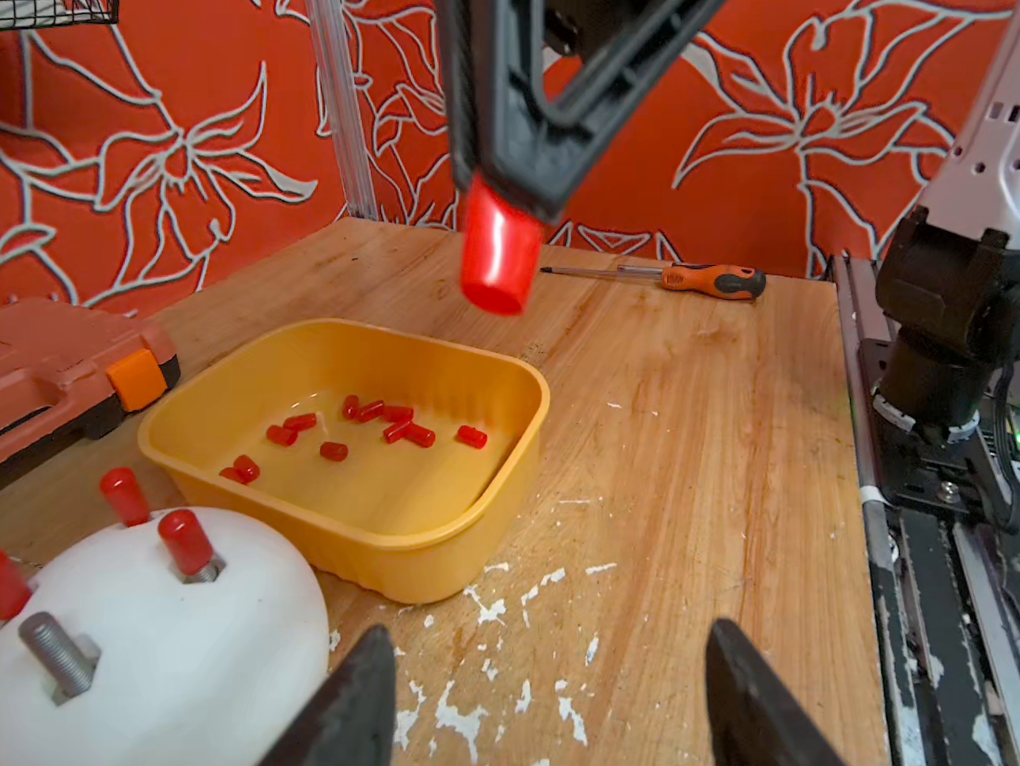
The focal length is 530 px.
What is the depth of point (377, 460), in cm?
39.1
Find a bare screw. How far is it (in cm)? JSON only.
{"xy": [42, 633], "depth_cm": 15.0}
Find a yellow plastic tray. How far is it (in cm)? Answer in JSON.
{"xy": [401, 517], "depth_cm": 34.8}
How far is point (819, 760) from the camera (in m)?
0.07
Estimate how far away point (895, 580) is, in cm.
31.0
